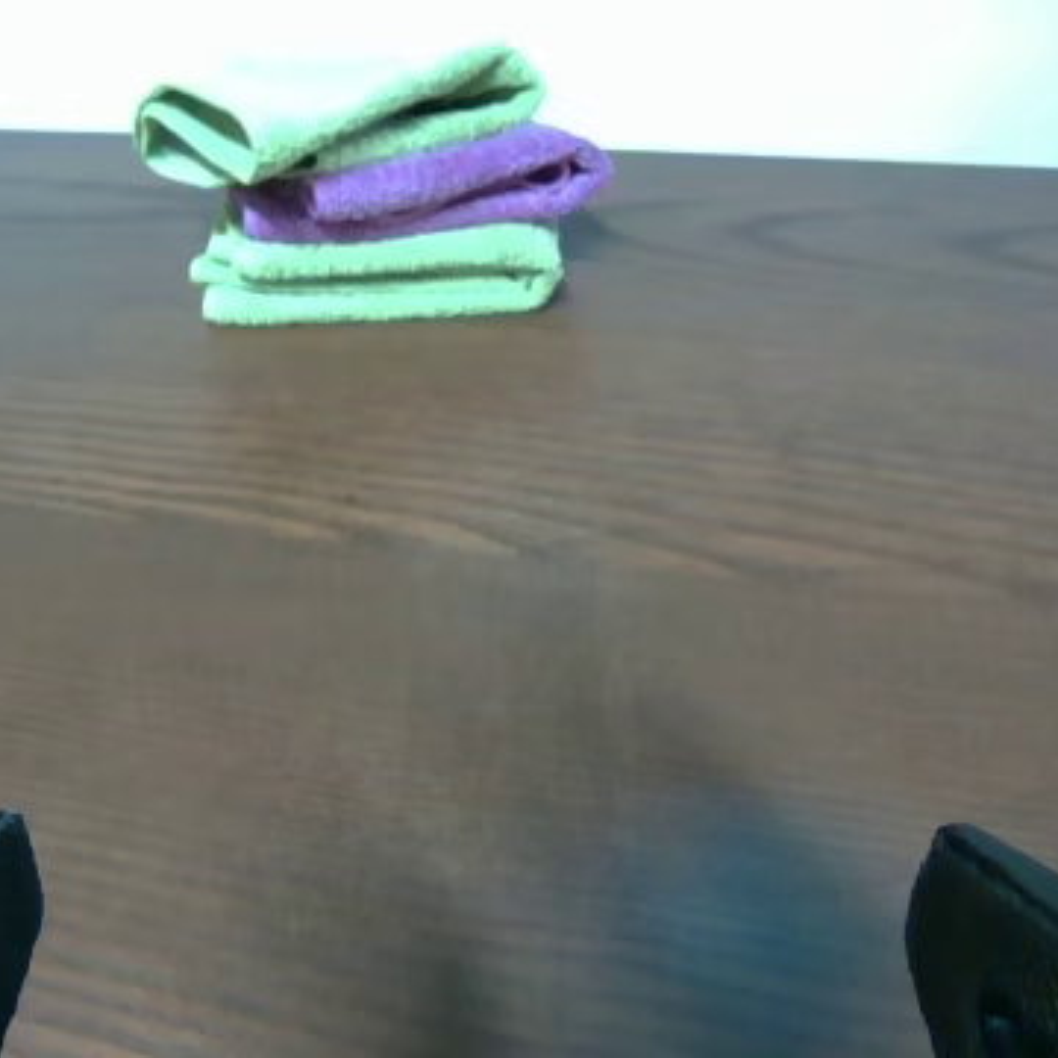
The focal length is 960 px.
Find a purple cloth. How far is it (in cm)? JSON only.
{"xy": [527, 174], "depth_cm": 41.9}
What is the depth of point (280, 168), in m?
0.363
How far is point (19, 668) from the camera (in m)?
0.291
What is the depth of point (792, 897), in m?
0.232
